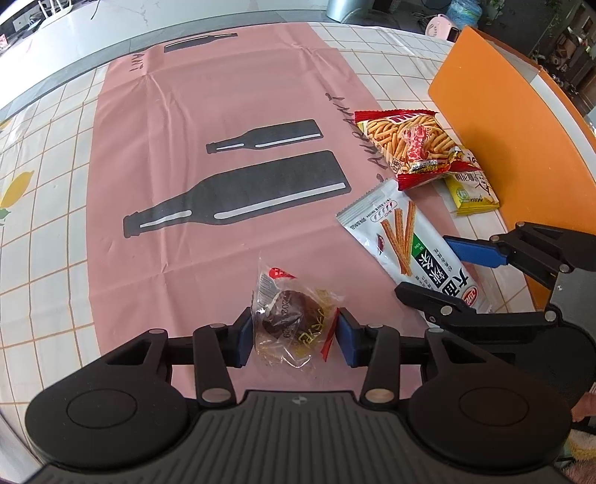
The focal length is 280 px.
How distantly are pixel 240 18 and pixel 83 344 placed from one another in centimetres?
158.8

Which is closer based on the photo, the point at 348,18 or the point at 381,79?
the point at 381,79

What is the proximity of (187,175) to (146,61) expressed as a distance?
21.5cm

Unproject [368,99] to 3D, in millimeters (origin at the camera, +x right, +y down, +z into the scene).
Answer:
(76, -163, 263)

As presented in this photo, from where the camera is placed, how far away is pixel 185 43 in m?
0.273

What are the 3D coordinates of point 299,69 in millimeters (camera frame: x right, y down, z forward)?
(1, -205, 268)

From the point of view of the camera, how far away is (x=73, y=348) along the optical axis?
142mm

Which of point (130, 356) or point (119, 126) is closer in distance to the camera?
point (130, 356)

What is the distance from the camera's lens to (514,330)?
10.5 centimetres

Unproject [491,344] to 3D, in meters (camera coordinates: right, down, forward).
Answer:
(0.100, 0.049, 0.112)

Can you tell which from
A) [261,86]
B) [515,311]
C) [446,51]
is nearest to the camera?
[515,311]

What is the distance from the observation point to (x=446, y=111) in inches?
10.63

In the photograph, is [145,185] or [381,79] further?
[381,79]

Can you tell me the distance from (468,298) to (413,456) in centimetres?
17.5

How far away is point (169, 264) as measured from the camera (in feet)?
0.575

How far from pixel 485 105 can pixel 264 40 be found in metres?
0.282

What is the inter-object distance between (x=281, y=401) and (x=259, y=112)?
24.2cm

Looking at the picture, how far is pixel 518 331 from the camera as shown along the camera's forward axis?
10.3cm

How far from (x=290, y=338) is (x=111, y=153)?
0.224m

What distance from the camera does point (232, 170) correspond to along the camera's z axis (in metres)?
0.207

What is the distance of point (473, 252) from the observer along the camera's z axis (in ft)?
0.567

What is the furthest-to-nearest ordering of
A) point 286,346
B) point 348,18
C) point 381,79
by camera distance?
point 348,18, point 381,79, point 286,346

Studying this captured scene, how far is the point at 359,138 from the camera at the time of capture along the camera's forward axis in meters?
0.238
